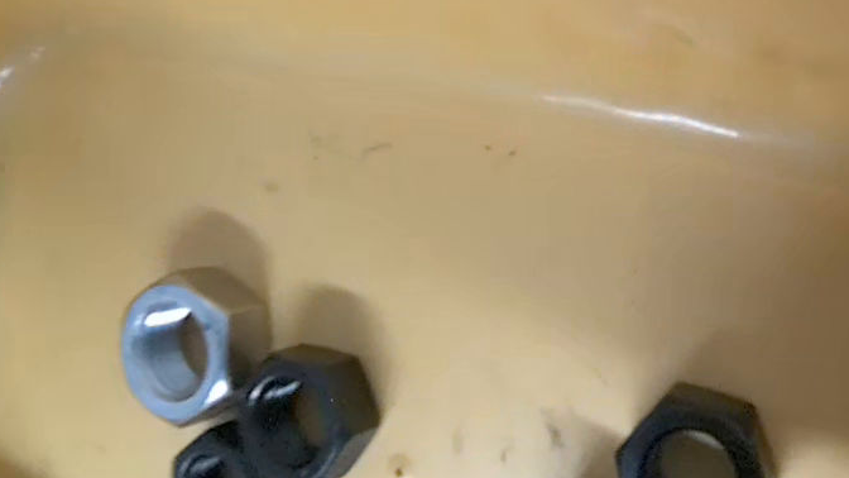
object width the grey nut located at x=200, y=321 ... 2.5 cm
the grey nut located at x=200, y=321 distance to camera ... 14.9 cm
